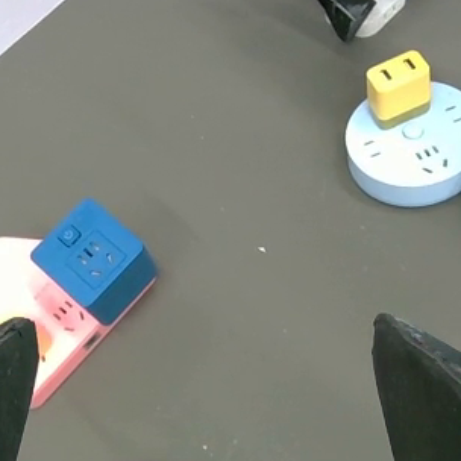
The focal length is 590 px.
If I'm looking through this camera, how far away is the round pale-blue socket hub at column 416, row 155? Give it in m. approximately 0.436 m
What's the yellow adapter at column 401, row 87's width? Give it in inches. approximately 1.9 in
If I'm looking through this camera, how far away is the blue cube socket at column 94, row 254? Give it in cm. approximately 39.9 cm
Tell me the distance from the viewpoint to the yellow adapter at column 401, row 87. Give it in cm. approximately 42.0 cm
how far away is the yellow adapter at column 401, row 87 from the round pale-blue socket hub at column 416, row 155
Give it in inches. approximately 2.0 in
